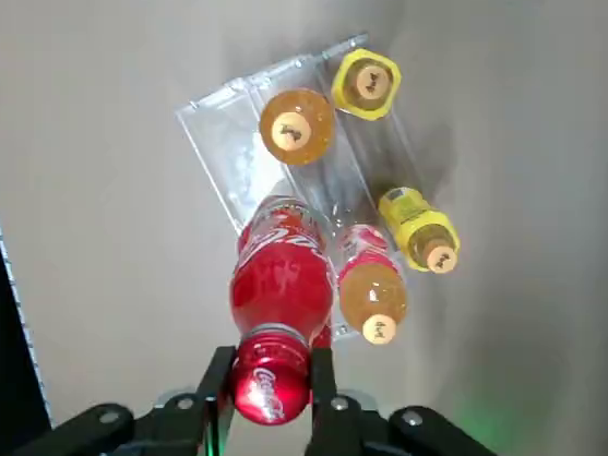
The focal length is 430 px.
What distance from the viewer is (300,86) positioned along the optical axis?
57.9 cm

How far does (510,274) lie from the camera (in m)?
0.649

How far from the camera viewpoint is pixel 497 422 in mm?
728

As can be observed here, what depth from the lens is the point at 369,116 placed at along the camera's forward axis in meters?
0.430

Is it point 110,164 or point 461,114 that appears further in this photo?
point 110,164

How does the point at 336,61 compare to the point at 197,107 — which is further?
the point at 336,61

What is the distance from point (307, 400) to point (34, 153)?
2.178ft

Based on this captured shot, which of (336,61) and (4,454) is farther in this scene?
(4,454)

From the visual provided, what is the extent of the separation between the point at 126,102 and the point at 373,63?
385 mm

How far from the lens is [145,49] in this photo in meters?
0.582

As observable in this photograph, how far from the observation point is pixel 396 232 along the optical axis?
18.80 inches

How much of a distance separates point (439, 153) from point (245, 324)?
507 millimetres

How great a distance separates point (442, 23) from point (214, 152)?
1.148ft

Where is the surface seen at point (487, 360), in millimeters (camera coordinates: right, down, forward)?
(301, 218, 694)

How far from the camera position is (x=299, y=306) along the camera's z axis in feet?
0.572

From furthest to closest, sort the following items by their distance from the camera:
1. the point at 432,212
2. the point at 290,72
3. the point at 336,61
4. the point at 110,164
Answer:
the point at 110,164
the point at 336,61
the point at 290,72
the point at 432,212

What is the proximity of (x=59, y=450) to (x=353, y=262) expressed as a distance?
36.2 cm

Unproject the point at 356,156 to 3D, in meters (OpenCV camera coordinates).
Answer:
(0.075, -0.102, 0.610)

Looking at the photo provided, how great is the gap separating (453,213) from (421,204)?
5.31 inches

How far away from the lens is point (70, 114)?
0.613 metres

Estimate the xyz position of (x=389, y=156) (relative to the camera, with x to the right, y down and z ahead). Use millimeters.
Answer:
(122, -102, 608)

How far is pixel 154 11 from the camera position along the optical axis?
0.567 meters

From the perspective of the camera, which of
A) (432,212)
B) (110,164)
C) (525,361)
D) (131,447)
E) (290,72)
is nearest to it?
(131,447)
